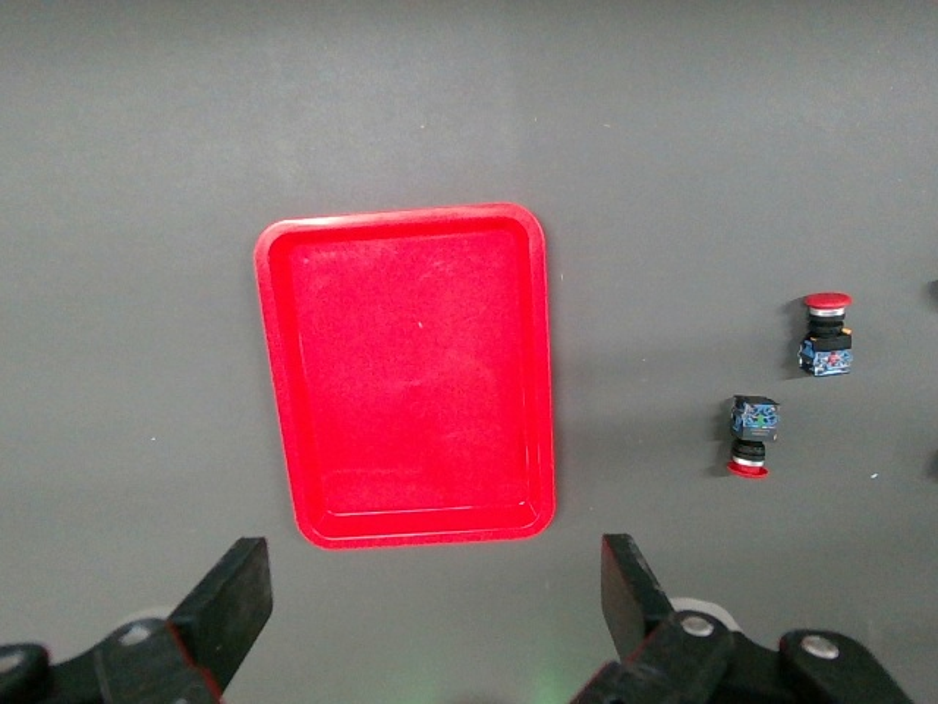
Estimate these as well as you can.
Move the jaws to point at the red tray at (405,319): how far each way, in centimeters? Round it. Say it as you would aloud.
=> Six centimetres to the left; seven centimetres up.
